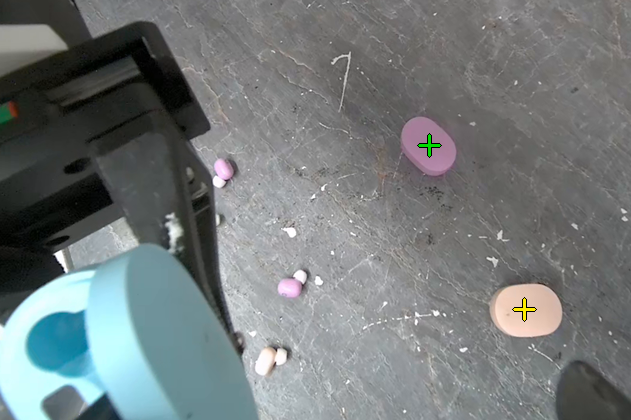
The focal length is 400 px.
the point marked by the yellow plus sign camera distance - 13.7 inches
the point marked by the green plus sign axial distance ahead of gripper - 11.5 inches
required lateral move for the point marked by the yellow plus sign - right
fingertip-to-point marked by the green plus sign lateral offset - right 2.1 inches
